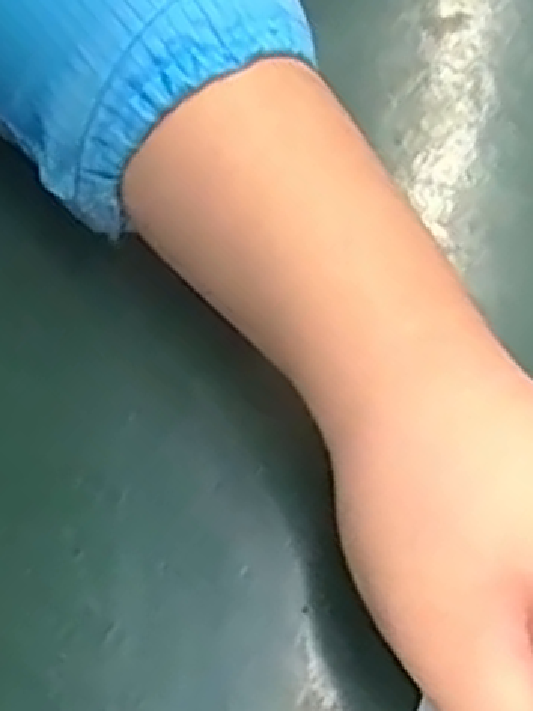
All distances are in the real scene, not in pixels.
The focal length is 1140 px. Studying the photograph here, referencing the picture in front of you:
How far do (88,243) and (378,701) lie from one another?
0.177 metres

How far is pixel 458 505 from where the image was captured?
27.5 cm

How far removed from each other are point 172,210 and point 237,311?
0.125 feet

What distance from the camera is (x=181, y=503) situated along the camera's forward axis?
1.163 feet

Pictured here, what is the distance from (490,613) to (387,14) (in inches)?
10.84

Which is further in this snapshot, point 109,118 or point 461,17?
point 461,17

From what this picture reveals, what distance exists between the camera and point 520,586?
0.877ft

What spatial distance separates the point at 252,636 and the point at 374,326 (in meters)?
0.101

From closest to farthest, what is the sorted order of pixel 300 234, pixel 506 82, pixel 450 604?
1. pixel 450 604
2. pixel 300 234
3. pixel 506 82

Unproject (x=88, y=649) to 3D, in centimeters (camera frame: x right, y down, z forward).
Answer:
(-5.1, 8.4, 33.5)

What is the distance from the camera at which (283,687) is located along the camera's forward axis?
1.086 feet

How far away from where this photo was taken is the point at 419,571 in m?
0.278

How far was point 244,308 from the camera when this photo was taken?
0.334 metres

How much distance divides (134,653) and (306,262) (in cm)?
12.3

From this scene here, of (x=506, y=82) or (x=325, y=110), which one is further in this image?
(x=506, y=82)

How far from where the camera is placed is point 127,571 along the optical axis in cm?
34.5

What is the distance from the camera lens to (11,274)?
394 millimetres

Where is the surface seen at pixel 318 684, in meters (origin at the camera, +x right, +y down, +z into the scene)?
(0.015, 0.092, 0.332)

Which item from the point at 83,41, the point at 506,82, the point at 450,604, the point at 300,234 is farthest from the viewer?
the point at 506,82

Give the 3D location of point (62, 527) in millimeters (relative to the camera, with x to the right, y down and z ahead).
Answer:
(-62, 52, 352)

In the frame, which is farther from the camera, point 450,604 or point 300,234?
point 300,234

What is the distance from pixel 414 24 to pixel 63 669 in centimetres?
28.3

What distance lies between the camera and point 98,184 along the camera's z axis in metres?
0.362
